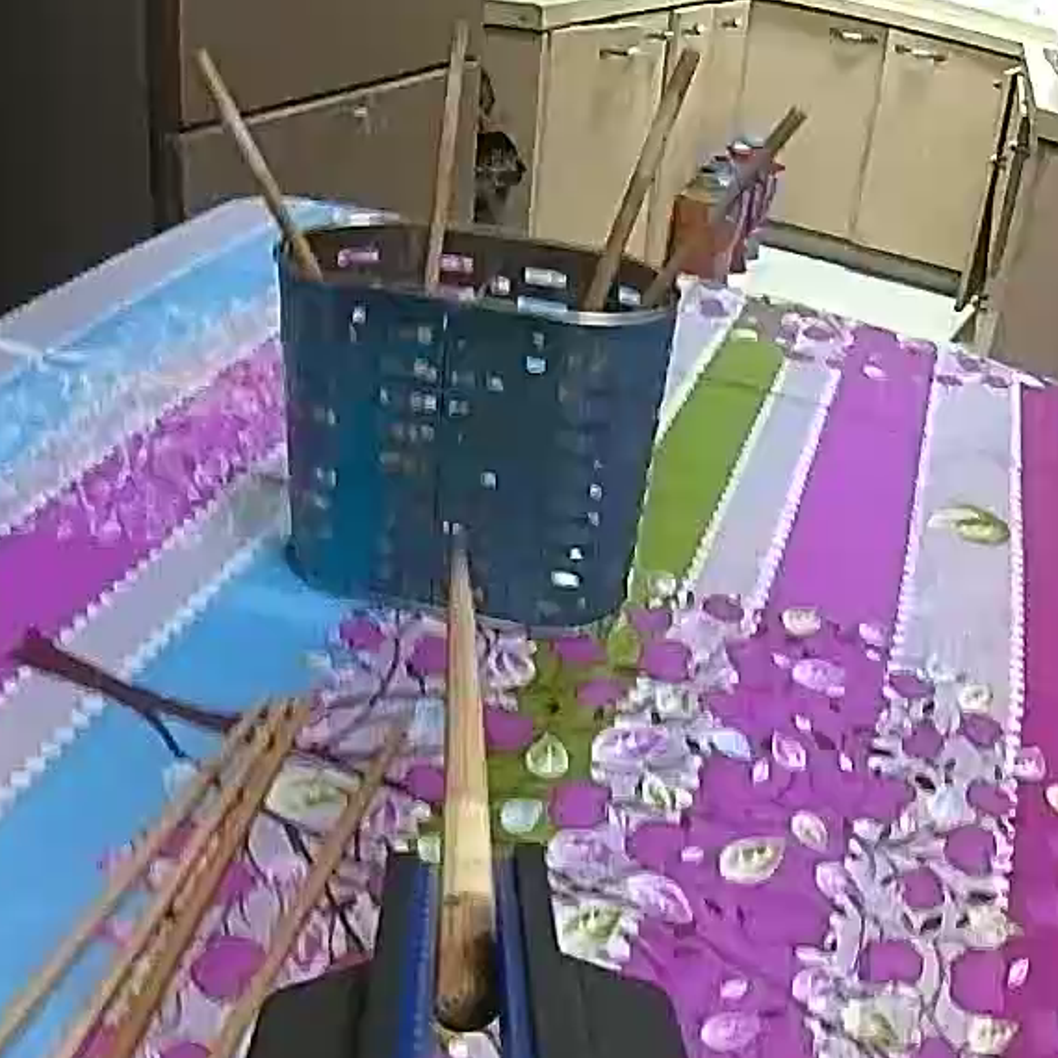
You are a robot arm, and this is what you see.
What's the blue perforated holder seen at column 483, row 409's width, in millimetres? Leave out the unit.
143
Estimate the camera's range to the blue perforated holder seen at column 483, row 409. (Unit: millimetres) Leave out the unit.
411
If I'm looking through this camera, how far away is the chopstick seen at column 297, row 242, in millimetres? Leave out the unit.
422
